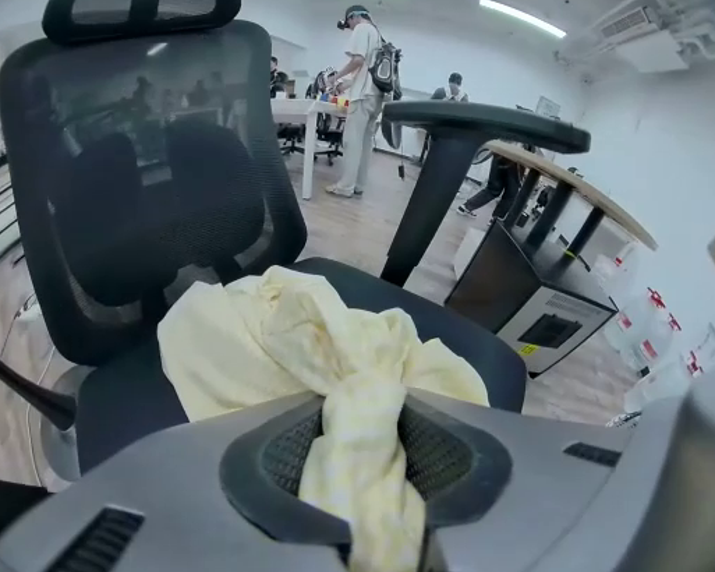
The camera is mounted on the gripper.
### In terms of depth, which comes first from the camera: the surface at (438, 175) or the surface at (462, 214)?
A. the surface at (462, 214)
B. the surface at (438, 175)
B.

### the camera and the surface at (404, 109) less than 10 cm apart?
A. Yes
B. No
B.

### Report the depth value at the surface at (269, 115).
A. 61.1 cm
B. 33.8 cm
B.

### Find the depth of the surface at (446, 155).
A. 25.1 cm
B. 5.3 cm
C. 2.4 cm
D. 11.5 cm
A.

### Depth reading at the surface at (353, 299)?
A. 17.1 cm
B. 7.8 cm
C. 37.3 cm
C.

